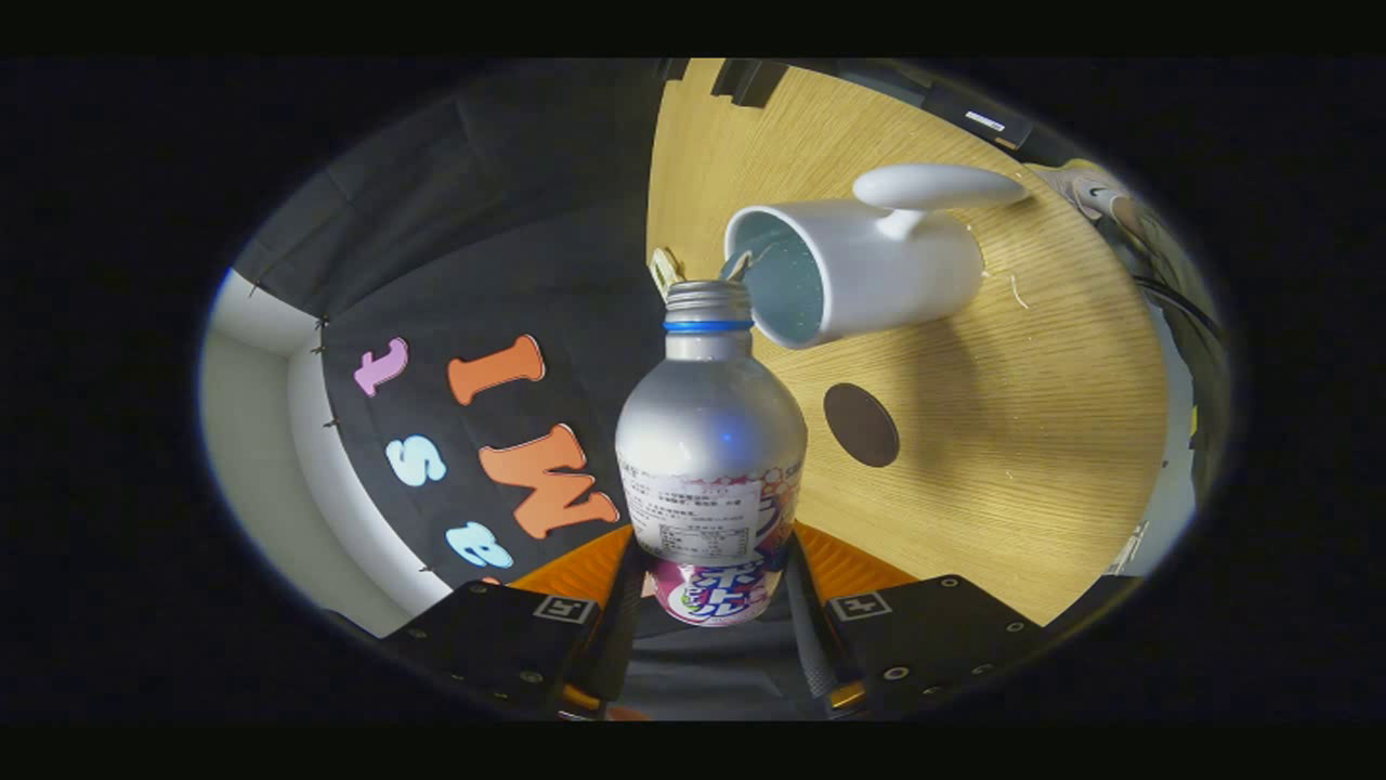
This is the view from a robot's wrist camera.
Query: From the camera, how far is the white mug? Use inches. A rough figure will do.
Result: Looks like 3in.
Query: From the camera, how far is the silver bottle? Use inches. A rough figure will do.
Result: Looks like 4in.
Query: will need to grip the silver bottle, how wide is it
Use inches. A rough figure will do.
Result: About 2in, judging by the image.
